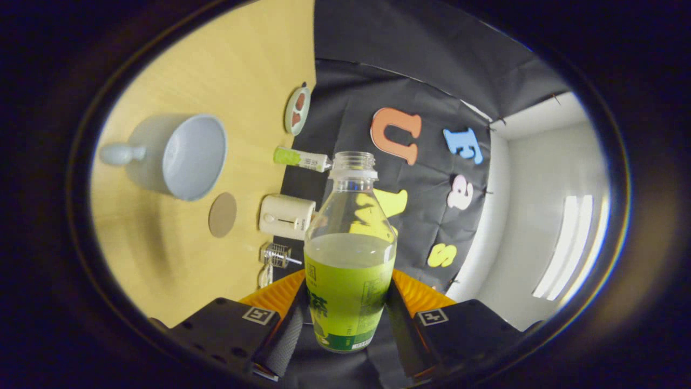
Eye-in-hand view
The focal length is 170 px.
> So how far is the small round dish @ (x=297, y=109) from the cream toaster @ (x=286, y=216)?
42.1 centimetres.
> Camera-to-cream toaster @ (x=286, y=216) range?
50.3 centimetres.
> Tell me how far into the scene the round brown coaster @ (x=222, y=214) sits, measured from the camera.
28.9 centimetres.
